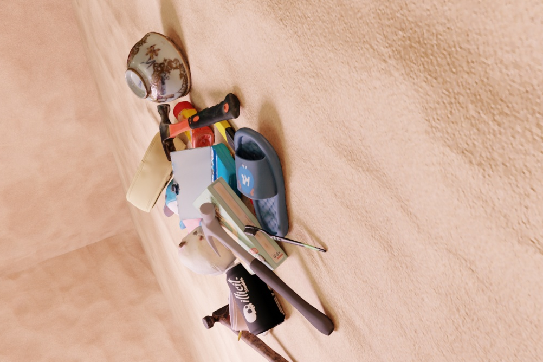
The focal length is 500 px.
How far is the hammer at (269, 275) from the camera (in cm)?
88.4
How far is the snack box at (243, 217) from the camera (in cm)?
95.9
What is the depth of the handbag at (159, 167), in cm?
136.2
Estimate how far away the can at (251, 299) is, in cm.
104.4
